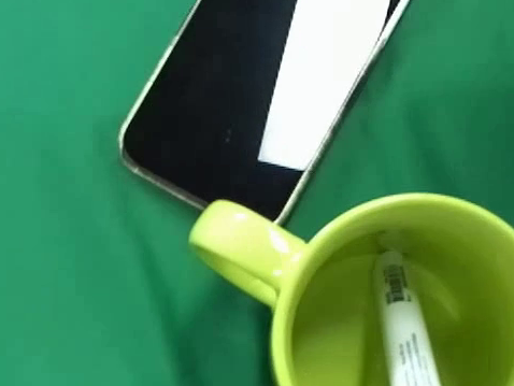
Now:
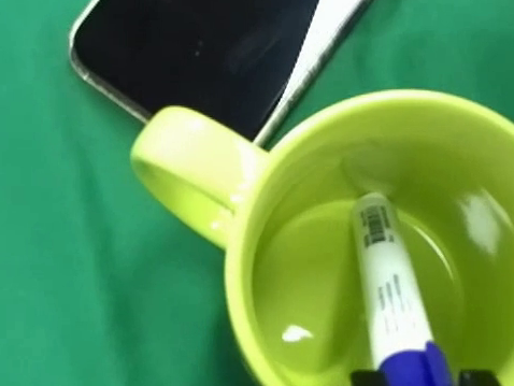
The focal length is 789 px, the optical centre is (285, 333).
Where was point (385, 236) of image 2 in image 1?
[404, 295]
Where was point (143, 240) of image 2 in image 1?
[198, 300]
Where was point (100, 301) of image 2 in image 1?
[167, 355]
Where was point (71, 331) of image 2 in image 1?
[146, 383]
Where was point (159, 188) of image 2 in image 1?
[212, 268]
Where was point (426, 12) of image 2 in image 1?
[415, 78]
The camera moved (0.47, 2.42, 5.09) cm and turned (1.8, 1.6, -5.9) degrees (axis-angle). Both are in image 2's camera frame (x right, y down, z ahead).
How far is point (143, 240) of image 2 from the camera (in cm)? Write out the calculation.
In image 1: (198, 300)
Lens distortion: small
Without the rotation = (198, 300) rotated by (-1.8, -1.6, 5.9) degrees = (178, 315)
Parallax in y = 315 - 240 = 75 px
Pixels from centre = 315 - 333 = -18 px
Depth = (focal length · move down - pixels from centre · move ahead) / parallax = (789 · 2.42 - (-18) · 5.09) / 75 = (1909.38 - (-91.62)) / 75 = 2001 / 75 = 26.7 cm
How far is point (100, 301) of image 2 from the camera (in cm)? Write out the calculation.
In image 1: (167, 355)
Lens distortion: small
Without the rotation = (167, 355) rotated by (-1.8, -1.6, 5.9) degrees = (141, 366)
Parallax in y = 366 - 301 = 65 px
Pixels from centre = 366 - 333 = 33 px
Depth = (focal length · move down - pixels from centre · move ahead) / parallax = (789 · 2.42 - 33 · 5.09) / 65 = (1909.38 - 167.97) / 65 = 1741.41 / 65 = 26.8 cm
